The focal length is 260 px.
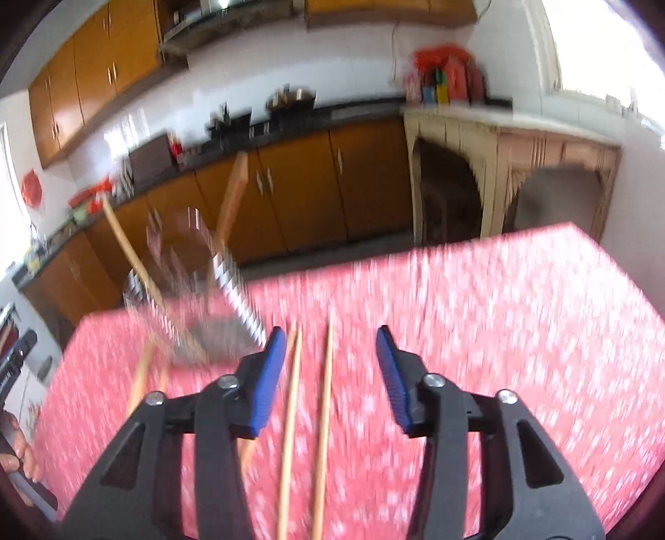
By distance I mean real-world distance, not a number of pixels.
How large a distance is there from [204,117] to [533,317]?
198.5 cm

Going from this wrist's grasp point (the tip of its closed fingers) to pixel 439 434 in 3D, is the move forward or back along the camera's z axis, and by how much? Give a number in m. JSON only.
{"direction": "back", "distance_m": 0.075}

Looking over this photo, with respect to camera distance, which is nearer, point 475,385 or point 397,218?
point 475,385

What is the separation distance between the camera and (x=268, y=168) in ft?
3.892

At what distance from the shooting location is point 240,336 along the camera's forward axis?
0.267 metres

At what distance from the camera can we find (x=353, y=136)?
1.132 metres

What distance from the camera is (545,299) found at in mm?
259

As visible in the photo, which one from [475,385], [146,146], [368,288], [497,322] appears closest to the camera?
[475,385]

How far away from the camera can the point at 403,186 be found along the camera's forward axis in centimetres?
131.7

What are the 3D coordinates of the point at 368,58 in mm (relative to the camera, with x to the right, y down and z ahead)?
(244, -1434, 1270)

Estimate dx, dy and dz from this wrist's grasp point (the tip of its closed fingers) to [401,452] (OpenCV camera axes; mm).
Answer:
(59, 120, 44)

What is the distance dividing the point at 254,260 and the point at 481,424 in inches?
60.74

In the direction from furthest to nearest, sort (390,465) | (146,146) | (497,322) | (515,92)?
(146,146) → (515,92) → (497,322) → (390,465)

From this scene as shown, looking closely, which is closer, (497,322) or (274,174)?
(497,322)

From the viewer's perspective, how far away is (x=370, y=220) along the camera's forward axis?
4.705 ft

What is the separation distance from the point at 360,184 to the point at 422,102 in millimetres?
836

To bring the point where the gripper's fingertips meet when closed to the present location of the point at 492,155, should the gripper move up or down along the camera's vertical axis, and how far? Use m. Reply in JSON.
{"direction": "up", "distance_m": 0.324}

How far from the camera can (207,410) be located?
62mm

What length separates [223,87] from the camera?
1.291 m

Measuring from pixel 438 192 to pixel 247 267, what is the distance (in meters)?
1.182

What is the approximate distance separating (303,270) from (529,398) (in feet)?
4.274

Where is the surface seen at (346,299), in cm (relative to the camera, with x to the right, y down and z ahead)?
(1.9, 3.7, 33.7)

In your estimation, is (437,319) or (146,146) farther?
(146,146)

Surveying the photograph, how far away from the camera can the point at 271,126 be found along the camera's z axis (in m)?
1.240

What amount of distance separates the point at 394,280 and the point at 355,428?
209 mm

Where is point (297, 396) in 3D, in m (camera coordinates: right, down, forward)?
(-0.035, 0.128, 0.238)

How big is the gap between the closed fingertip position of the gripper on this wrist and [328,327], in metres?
0.177
